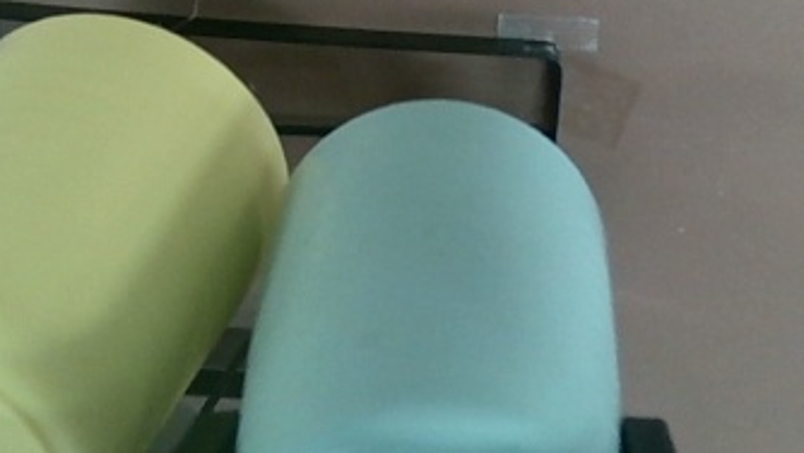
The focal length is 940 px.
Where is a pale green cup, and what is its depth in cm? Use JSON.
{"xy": [427, 391], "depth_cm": 12.8}
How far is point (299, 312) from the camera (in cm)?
15.0
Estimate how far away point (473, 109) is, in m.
0.19
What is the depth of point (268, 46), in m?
0.28
